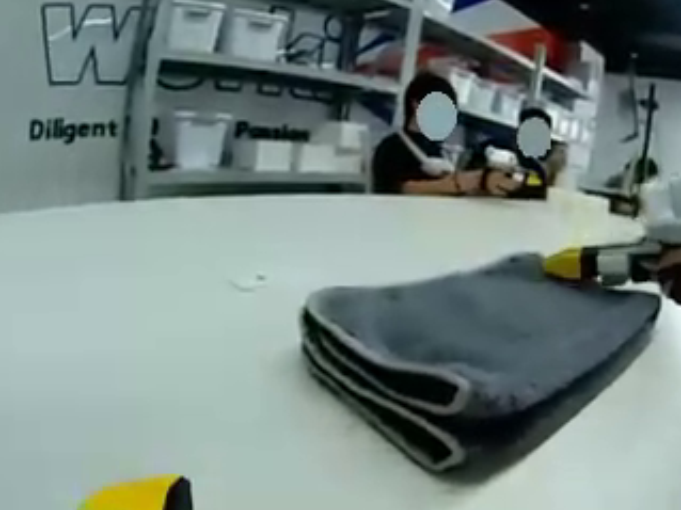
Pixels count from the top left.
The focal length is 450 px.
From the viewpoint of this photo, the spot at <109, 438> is 0.20 metres away.
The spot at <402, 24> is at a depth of 3.03 metres.
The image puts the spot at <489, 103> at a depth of 3.28 metres.
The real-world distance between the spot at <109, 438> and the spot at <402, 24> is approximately 3.39 metres.
